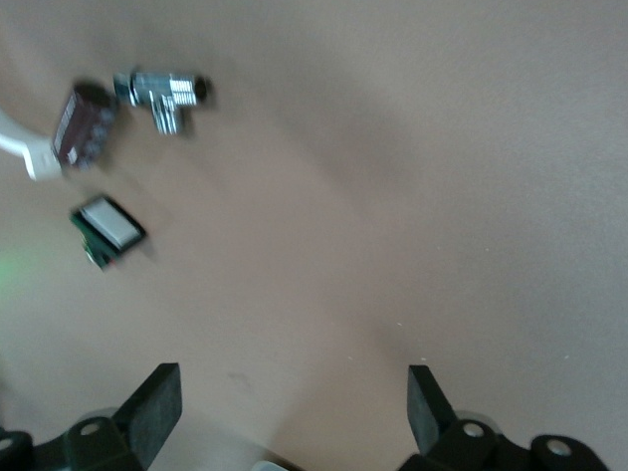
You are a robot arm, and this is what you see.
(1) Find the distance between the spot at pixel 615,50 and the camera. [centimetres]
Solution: The camera is 18.1 cm from the spot at pixel 615,50.
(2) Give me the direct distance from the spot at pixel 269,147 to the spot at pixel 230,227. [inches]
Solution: ~2.9 in
